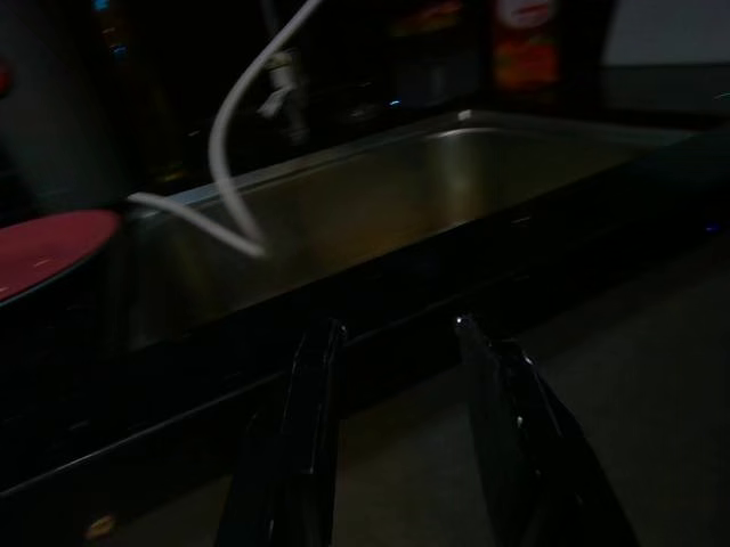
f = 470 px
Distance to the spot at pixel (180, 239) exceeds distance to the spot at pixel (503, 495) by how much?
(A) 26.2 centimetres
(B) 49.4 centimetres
(B) 49.4 centimetres
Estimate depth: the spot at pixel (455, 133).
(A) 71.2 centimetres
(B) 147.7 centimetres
(A) 71.2 centimetres
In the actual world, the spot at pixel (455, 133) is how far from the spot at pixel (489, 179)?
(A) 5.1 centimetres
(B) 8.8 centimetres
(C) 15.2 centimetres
(B) 8.8 centimetres
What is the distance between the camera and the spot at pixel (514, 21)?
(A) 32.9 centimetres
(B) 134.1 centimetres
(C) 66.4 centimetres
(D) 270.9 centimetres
(C) 66.4 centimetres
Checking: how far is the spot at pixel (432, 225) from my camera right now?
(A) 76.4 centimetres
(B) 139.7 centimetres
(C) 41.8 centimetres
(A) 76.4 centimetres
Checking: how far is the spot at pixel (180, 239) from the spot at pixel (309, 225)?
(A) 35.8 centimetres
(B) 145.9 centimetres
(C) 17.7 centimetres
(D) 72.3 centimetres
(C) 17.7 centimetres
